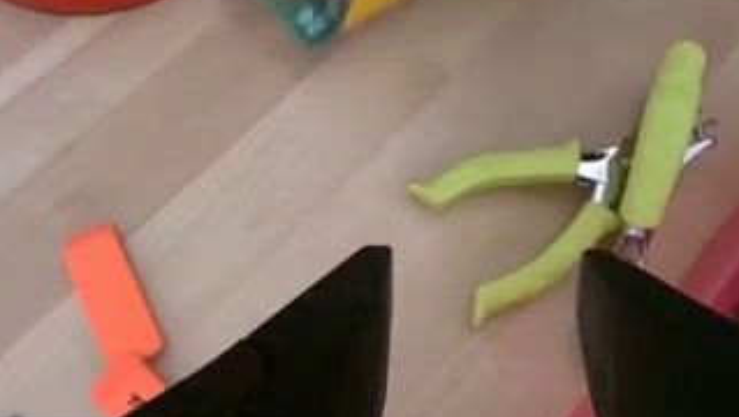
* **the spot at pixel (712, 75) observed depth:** 365 mm.
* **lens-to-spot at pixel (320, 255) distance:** 324 mm.
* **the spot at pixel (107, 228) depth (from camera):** 309 mm.
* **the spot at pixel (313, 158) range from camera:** 334 mm.
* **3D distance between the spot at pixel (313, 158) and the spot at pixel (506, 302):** 104 mm.
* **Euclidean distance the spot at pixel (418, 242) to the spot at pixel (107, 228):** 128 mm.
